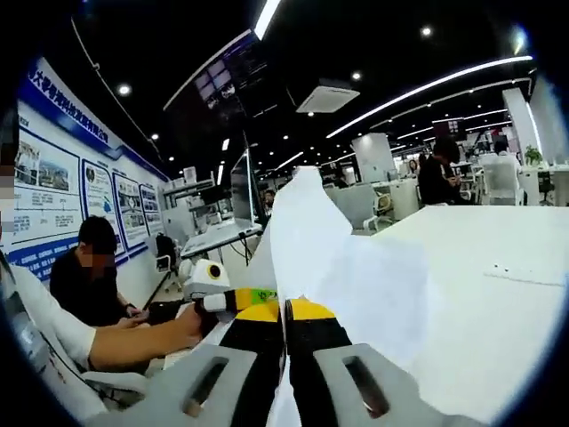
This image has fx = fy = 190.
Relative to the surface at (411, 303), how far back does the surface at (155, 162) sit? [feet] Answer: 12
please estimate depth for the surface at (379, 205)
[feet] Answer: 10
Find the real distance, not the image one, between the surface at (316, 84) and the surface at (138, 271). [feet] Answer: 12
